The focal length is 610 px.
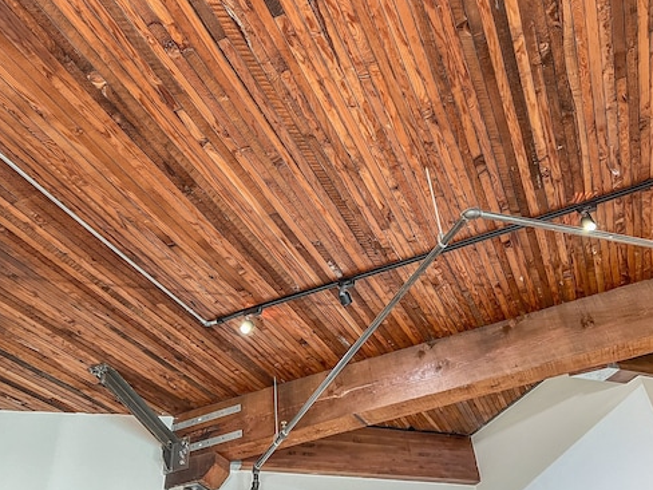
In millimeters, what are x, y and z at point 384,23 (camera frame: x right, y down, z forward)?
(243, -924, 2497)

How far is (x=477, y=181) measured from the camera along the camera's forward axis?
3.33 m

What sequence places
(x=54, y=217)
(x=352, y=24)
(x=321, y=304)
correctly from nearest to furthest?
(x=352, y=24), (x=54, y=217), (x=321, y=304)

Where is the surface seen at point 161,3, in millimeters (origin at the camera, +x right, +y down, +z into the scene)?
(-653, -954, 2348)

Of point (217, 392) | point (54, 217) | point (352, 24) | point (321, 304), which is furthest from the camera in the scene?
point (217, 392)

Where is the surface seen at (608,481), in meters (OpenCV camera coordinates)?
(2.29, 1.92, 5.06)

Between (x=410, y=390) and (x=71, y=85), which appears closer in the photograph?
(x=71, y=85)

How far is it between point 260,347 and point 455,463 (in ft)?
10.3

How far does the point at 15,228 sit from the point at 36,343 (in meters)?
1.24

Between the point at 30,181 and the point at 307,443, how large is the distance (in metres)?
3.97

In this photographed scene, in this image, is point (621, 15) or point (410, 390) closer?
point (621, 15)

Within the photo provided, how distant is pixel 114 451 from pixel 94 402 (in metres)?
0.44

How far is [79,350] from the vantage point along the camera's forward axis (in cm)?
436

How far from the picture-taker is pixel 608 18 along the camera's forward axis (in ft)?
8.49

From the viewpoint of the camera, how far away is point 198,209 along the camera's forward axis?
3.32 meters

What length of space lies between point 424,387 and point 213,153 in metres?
2.50

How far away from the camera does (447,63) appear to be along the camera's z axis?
2.70 metres

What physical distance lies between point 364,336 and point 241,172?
1.24 metres

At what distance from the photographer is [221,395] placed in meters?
5.22

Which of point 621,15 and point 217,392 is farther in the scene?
point 217,392

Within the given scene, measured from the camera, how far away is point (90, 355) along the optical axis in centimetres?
443

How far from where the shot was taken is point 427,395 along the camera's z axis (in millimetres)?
4480

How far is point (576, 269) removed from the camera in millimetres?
4088
